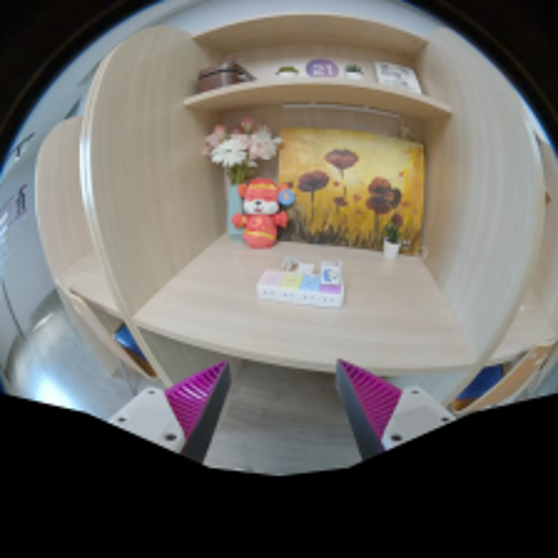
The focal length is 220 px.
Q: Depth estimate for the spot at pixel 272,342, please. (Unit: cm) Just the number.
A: 38
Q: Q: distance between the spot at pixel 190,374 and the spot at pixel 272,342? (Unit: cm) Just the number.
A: 50
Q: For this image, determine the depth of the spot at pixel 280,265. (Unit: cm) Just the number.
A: 61
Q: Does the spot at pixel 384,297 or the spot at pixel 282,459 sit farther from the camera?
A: spot at pixel 282,459
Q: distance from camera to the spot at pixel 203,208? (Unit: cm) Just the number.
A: 68
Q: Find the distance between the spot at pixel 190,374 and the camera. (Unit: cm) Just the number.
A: 69
